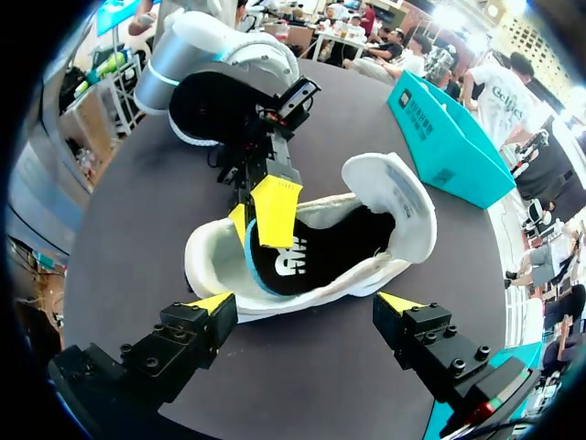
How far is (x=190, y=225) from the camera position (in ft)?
0.70

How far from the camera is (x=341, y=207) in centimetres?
15.7

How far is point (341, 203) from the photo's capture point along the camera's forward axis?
156mm

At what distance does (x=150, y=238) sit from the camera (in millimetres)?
191

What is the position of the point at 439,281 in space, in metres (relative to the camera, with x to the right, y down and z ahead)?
(0.216, 0.092, 0.251)

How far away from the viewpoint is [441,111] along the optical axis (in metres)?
0.27

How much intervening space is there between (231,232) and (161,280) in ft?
0.46

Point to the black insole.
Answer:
(317, 257)

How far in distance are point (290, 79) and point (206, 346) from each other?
0.26 m

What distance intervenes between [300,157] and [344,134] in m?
0.12

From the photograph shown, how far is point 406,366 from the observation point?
0.06 meters

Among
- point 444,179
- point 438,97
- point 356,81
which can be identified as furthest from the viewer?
point 356,81

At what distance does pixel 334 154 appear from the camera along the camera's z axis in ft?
1.03

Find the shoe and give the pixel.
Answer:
[395, 197]

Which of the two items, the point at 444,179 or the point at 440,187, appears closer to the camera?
the point at 444,179

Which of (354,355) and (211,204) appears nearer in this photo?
(354,355)

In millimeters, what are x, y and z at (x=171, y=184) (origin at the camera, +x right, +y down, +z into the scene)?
(-198, -60, 229)

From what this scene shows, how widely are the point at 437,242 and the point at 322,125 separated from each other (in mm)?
312

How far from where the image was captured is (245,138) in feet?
0.46
